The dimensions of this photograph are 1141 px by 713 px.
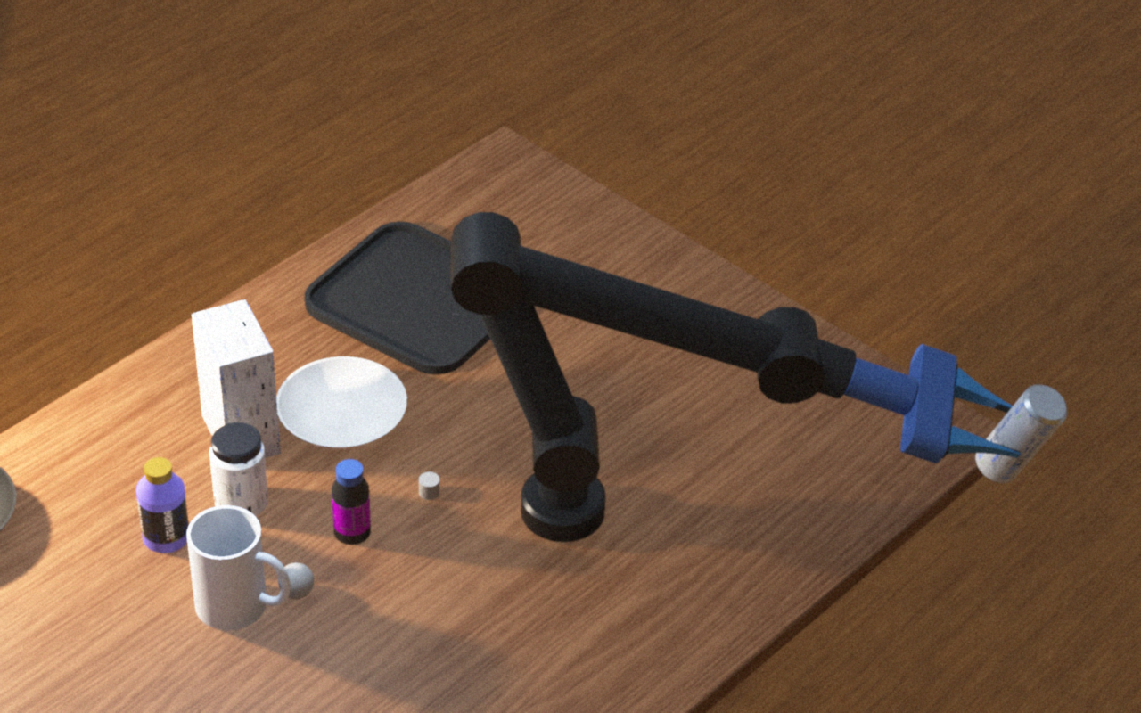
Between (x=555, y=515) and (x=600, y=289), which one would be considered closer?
(x=600, y=289)

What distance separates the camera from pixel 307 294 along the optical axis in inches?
120.96

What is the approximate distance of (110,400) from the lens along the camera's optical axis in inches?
115.86

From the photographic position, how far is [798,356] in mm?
2674

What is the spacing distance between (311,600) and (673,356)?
58.1 centimetres

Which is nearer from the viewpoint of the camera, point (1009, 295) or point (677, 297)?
point (677, 297)

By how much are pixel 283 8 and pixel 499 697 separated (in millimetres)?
2417

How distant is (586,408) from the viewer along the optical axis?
275.1 centimetres

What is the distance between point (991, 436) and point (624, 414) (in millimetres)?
446

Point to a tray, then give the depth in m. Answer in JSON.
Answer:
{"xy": [399, 299], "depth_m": 3.086}

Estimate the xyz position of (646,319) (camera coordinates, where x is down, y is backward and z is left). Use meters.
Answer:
(-0.039, -2.620, -0.081)

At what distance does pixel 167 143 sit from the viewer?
4.433 meters

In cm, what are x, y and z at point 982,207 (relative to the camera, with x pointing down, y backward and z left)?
(-26.5, -436.3, -73.1)

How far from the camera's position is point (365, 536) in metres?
2.782

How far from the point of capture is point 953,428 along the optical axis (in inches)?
107.27

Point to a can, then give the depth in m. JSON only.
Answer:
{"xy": [1023, 432], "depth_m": 2.722}

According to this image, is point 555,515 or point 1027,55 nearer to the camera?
point 555,515

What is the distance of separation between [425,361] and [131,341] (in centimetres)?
118.9

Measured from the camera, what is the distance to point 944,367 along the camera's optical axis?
9.056 feet
